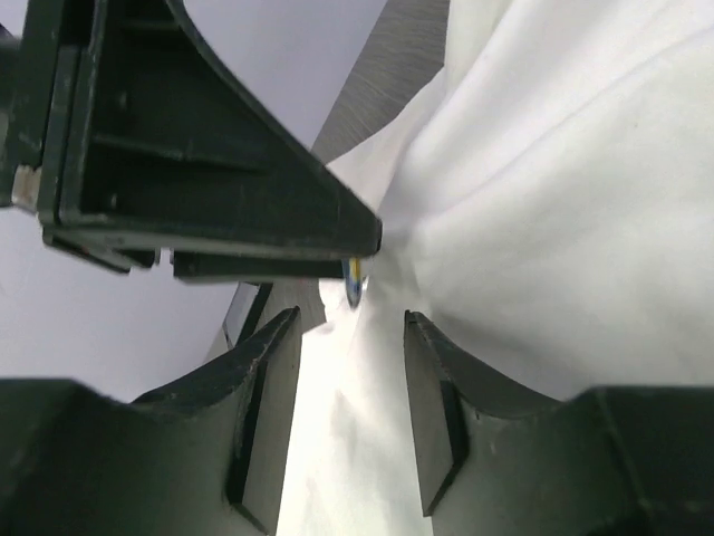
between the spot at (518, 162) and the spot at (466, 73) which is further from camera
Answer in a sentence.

The spot at (466, 73) is the farther one.

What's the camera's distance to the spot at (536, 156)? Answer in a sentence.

I'd estimate 5.0 inches.

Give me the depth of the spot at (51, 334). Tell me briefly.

19.7 inches.

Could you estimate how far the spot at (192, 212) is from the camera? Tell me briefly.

Depth: 4.6 inches.

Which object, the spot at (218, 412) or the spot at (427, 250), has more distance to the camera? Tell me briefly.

The spot at (427, 250), by depth.

